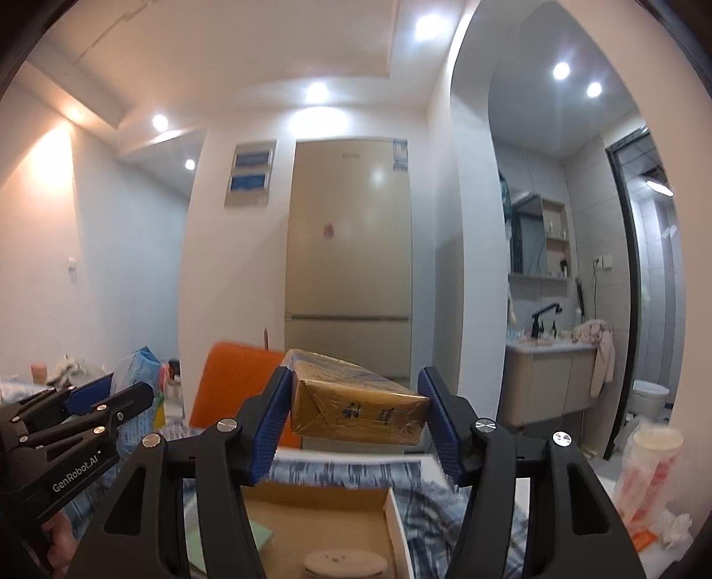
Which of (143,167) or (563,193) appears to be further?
(143,167)

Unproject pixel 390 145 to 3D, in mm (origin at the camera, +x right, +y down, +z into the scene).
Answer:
(156, -707, 1099)

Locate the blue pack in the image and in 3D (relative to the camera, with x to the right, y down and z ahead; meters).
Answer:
(138, 367), at (-0.149, 0.046, 0.140)

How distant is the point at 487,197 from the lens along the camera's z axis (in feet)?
3.820

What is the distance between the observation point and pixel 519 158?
1610 mm

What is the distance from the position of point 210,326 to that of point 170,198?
2252 mm

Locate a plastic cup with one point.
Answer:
(649,471)

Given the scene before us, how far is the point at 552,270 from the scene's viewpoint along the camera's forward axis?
5.124 ft

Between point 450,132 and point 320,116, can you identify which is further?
point 320,116

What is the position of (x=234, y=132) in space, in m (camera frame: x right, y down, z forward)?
(-0.907, -1.253, 1.620)

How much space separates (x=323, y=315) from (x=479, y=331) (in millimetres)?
701

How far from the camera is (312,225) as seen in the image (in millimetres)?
1089

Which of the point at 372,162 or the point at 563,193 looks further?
the point at 563,193

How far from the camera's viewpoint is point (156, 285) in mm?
2594

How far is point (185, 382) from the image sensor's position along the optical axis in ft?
5.205

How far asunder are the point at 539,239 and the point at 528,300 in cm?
43.7

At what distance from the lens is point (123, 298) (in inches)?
82.86

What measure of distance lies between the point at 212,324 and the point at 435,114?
6.490ft

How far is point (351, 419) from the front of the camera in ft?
0.306
